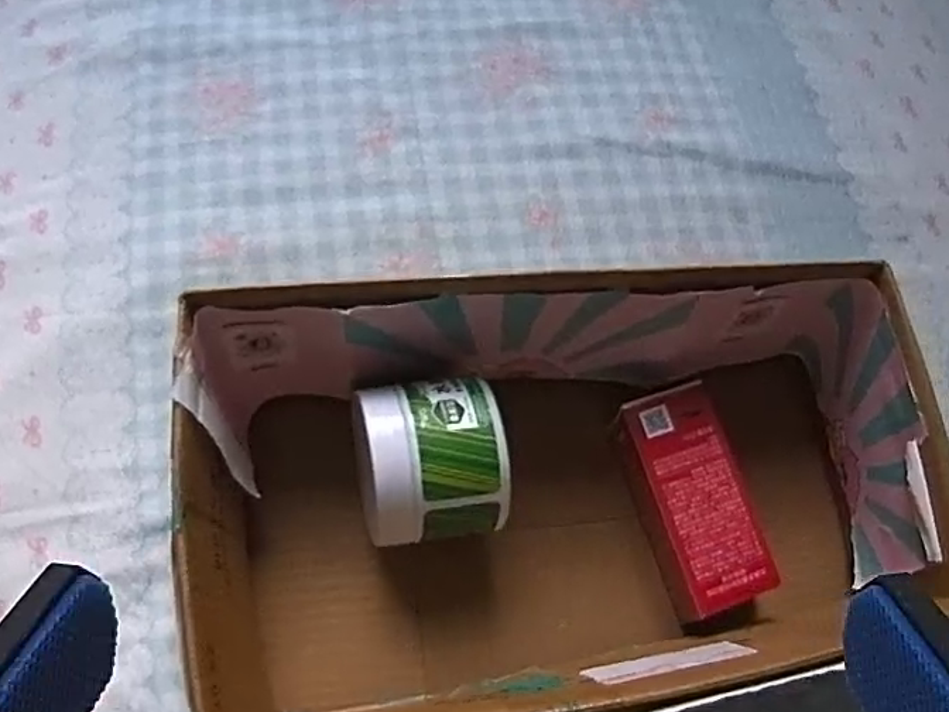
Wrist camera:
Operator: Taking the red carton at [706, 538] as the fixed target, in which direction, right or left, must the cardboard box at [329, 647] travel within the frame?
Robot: right
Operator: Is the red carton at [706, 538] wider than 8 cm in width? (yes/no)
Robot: no
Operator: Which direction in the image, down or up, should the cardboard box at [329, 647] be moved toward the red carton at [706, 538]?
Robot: up
